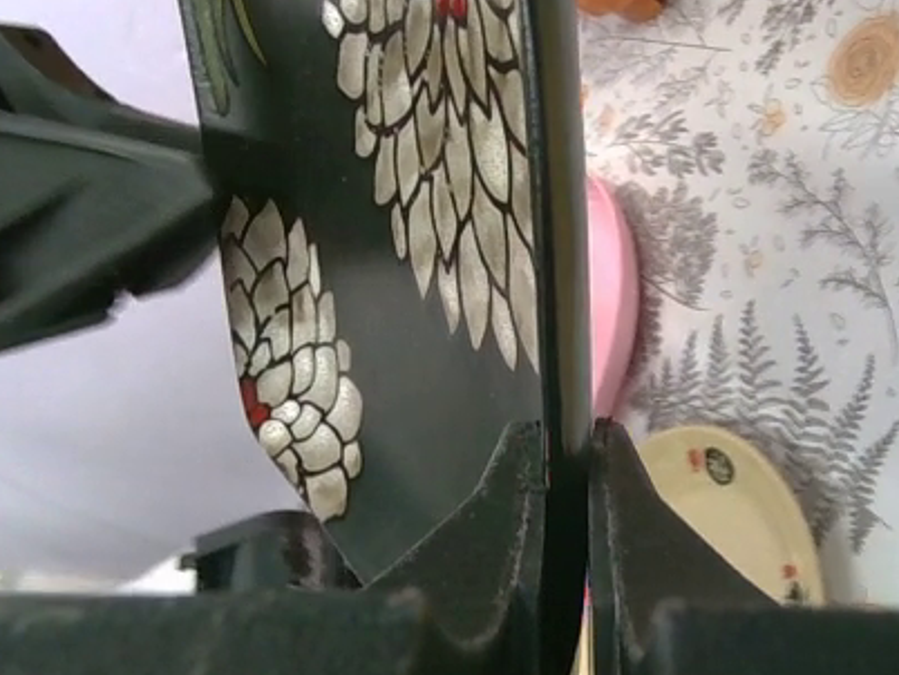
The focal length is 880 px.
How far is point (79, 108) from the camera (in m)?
0.273
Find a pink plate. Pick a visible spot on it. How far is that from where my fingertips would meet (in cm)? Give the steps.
Where the fingertips would meet: pixel (571, 442), depth ≈ 14.9 cm
Pink plate: pixel (611, 242), depth ≈ 45.7 cm
Ahead = object depth − fingertip depth = 45.7 − 14.9 = 30.8 cm
Right of the fingertips ≈ 1.8 cm
Down from the fingertips ≈ -6.4 cm
Distance = √(ahead² + right² + down²) = √(30.8² + 1.8² + (-6.4)²) = 31.5 cm
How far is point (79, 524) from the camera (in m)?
0.757
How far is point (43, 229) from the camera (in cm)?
23.9
